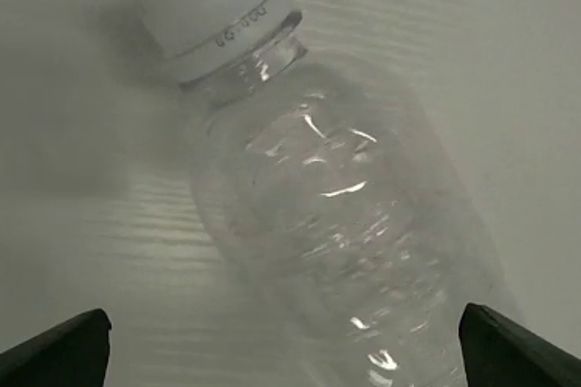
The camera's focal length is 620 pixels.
Lateral offset, tool tip to the bottle at <327, 191>? Answer: 0.013 m right
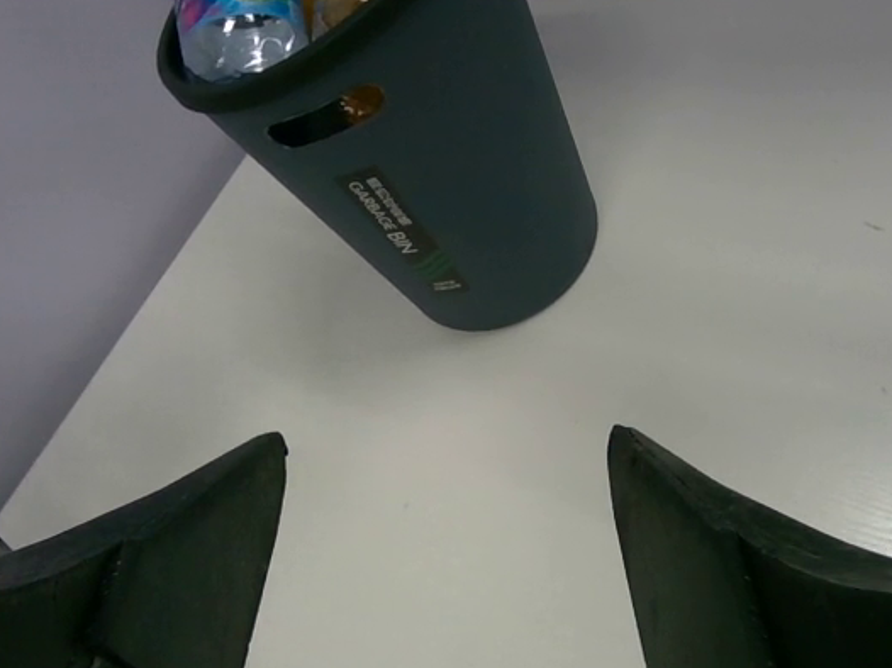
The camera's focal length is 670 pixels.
Lateral offset, tool tip to the bottle at <238, 5>? Answer: 0.104 m left
